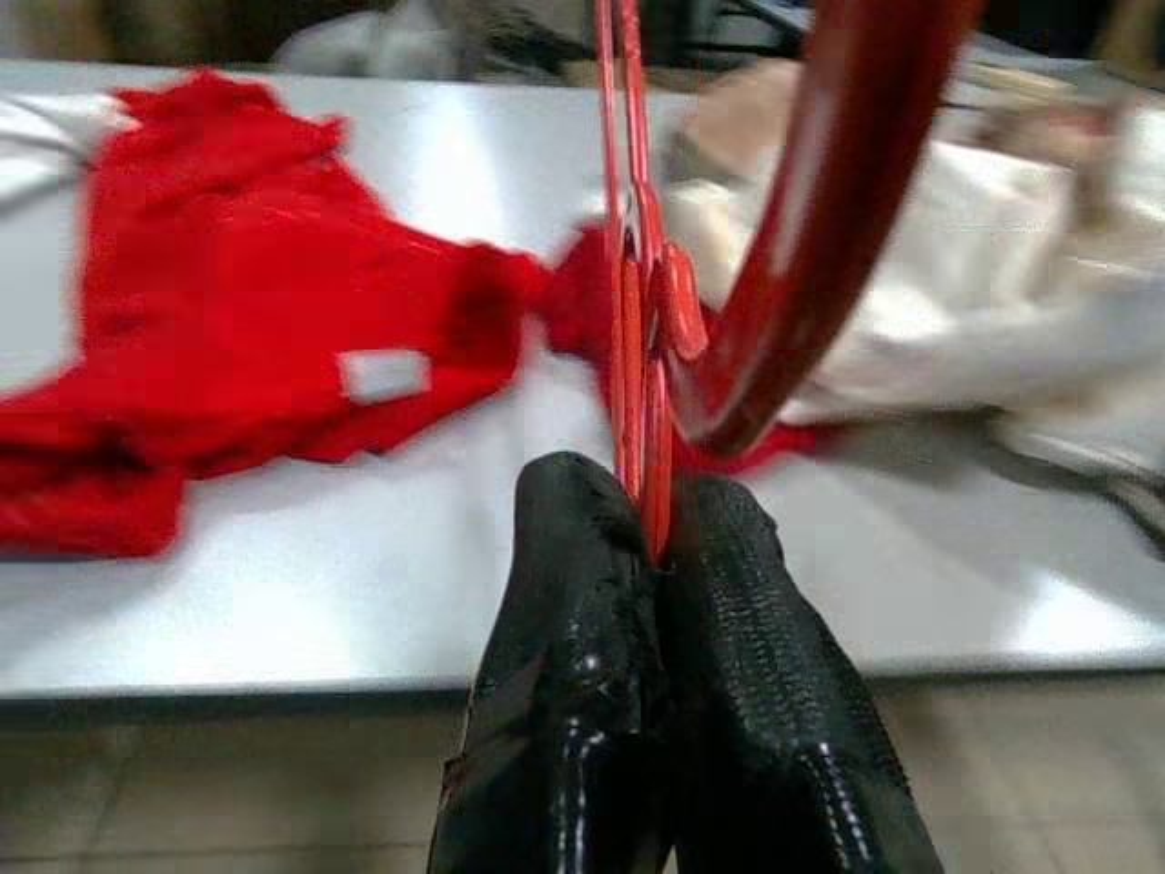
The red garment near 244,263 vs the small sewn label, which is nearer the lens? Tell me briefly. Going with the small sewn label.
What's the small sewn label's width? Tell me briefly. Something like 1.9 centimetres.
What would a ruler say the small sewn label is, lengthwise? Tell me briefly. It's 3.1 centimetres long.
